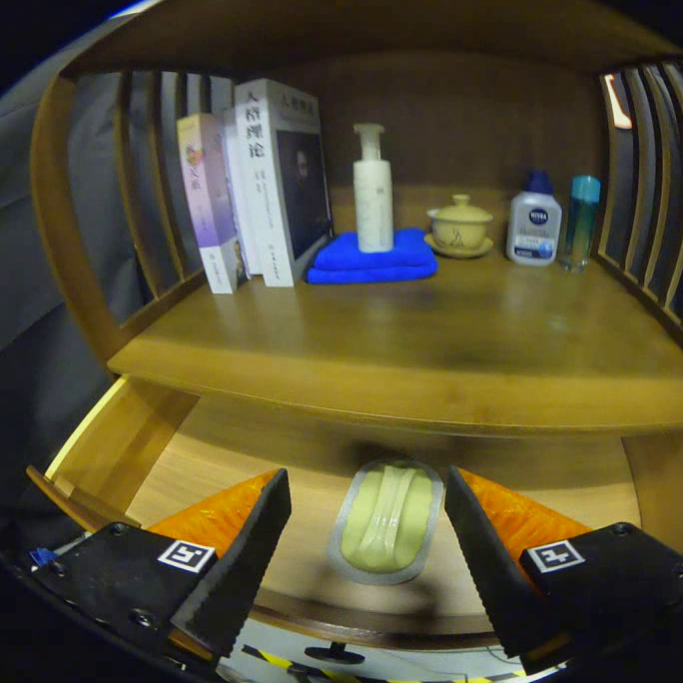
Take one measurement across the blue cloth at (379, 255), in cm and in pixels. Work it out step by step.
Physical span: about 12.7 cm
Endpoints: (314, 259), (432, 253)
Apparent span = sqrt((432 - 314)^2 + (259 - 253)^2) = 118 px
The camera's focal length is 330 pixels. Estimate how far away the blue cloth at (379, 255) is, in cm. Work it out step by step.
Distance = focal length * physical span / apparent span = 330 * 12.7 / 118 = 35.5 cm
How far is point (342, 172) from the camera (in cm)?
40.6
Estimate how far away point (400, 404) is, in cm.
19.5
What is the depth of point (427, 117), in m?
0.330
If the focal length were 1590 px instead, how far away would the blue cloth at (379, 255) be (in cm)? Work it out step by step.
Distance = focal length * physical span / apparent span = 1590 * 12.7 / 118 = 171.1 cm
